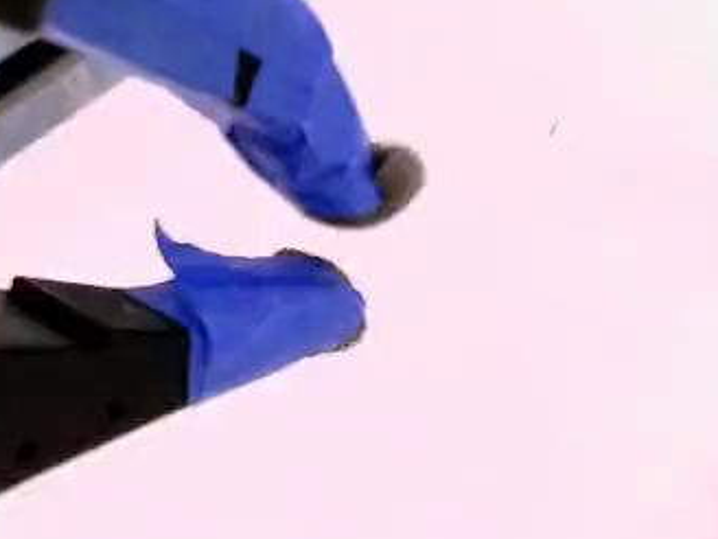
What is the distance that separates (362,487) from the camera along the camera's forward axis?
33.3 cm

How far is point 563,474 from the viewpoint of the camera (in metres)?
0.287

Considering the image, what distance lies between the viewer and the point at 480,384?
0.336 metres

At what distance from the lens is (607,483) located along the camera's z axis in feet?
0.904

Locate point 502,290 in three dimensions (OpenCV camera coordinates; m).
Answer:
(0.057, 0.009, 0.367)

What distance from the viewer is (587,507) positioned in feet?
0.899

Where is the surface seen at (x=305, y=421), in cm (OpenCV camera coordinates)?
(-2.1, 6.8, 37.7)

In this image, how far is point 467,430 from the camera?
323mm

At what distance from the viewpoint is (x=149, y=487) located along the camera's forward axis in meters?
0.405

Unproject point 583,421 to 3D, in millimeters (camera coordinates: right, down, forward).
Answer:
(73, 54, 297)

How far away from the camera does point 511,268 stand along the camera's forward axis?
373 mm

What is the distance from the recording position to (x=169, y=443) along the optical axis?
0.419m
